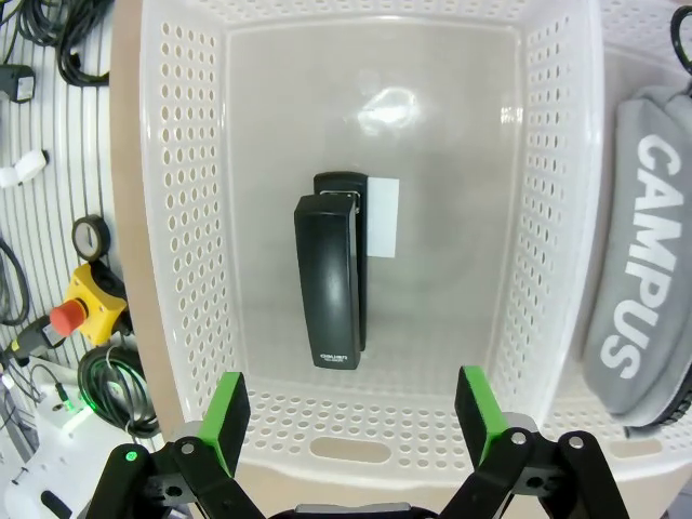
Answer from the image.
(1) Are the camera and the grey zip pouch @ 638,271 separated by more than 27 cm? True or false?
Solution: False
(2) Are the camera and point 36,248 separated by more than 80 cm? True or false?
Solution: False
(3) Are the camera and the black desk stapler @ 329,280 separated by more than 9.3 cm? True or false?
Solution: True
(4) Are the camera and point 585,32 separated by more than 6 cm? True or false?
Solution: True
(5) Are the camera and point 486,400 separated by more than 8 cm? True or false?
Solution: True
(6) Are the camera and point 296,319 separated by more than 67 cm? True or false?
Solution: False
